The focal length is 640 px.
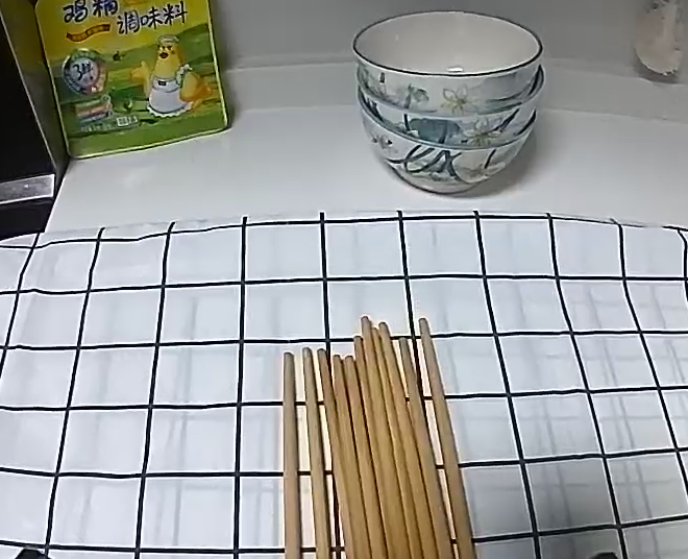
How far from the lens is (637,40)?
1.509 feet

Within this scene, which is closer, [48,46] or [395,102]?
[395,102]

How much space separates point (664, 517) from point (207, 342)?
0.26 metres

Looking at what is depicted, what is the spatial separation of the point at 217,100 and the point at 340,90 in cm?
9.6

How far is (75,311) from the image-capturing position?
0.35 meters

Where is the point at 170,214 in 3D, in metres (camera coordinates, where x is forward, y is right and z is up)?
(0.416, -0.115, 0.046)

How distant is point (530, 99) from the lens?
0.36m

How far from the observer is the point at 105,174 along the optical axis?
444mm

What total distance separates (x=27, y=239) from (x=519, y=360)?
1.035 ft

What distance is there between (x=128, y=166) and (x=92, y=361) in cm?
17.8

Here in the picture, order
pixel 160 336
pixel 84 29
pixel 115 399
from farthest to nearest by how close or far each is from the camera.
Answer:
pixel 84 29
pixel 160 336
pixel 115 399

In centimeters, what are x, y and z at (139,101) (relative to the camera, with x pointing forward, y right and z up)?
(43.8, -14.7, 13.4)

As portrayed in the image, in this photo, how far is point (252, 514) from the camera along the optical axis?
0.28m

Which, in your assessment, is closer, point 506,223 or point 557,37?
point 506,223

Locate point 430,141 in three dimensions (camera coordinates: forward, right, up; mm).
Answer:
(371, 51, 83)

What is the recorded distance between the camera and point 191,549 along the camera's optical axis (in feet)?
0.87

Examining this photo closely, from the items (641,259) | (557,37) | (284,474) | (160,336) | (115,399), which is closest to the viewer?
(284,474)

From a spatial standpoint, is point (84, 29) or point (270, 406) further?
point (84, 29)

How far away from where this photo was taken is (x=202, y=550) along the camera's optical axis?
266 mm

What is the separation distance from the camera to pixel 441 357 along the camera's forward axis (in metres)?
0.34

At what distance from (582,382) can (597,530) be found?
0.09m

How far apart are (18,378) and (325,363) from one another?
0.17 m

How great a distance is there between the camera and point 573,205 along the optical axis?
0.43 m
